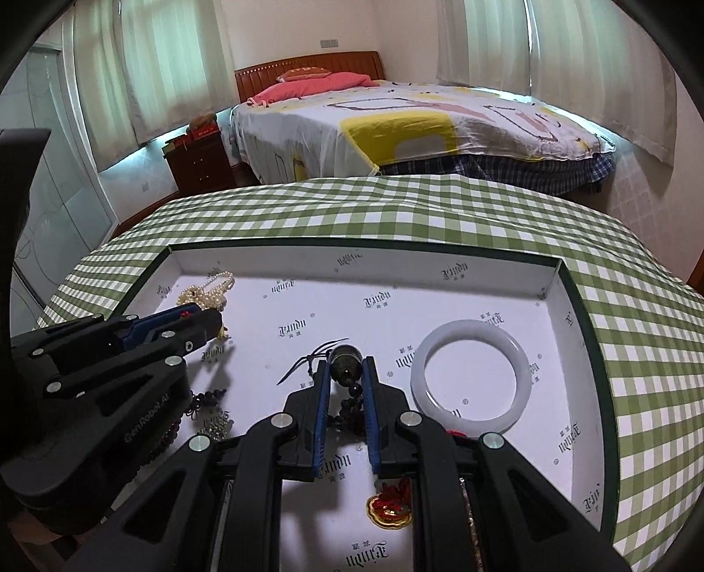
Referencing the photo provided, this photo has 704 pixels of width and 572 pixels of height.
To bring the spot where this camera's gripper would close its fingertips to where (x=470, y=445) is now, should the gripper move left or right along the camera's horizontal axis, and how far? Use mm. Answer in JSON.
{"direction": "right", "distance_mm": 36}

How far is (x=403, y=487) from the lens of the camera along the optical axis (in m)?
0.092

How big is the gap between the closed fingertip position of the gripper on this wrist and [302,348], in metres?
0.042

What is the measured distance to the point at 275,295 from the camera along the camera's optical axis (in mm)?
194

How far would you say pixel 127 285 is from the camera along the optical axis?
248 mm

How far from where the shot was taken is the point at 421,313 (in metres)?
0.166

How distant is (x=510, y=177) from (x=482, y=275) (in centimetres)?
54.4

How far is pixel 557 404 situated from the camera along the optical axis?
0.108 metres

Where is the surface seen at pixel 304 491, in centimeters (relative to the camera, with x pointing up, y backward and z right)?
(-8.9, -10.4, -1.9)

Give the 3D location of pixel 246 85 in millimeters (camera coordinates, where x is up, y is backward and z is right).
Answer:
(1754, -1548, -793)

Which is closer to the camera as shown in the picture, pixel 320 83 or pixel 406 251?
pixel 406 251

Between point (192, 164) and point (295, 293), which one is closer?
point (295, 293)

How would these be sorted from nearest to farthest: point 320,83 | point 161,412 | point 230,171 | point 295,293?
point 161,412
point 295,293
point 320,83
point 230,171

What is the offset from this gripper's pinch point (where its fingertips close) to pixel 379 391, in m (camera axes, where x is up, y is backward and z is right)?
(0.005, 0.038, 0.011)

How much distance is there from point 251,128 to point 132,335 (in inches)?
48.41

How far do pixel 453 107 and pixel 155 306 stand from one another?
702mm

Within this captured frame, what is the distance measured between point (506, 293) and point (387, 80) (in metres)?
2.772

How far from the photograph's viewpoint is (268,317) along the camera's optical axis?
181mm

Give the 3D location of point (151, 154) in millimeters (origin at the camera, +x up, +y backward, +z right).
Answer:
(1240, -1568, -1616)

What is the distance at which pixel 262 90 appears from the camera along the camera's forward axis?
1.633 meters

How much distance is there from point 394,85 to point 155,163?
209.0 cm

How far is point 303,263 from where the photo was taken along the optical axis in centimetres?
19.4

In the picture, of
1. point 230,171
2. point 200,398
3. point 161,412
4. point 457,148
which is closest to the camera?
point 161,412

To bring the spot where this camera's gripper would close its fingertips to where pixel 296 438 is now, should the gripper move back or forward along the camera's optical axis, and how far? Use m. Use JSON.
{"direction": "back", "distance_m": 0.058}

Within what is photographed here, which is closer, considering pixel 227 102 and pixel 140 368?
pixel 140 368

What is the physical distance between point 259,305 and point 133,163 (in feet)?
8.114

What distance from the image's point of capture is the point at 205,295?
0.613ft
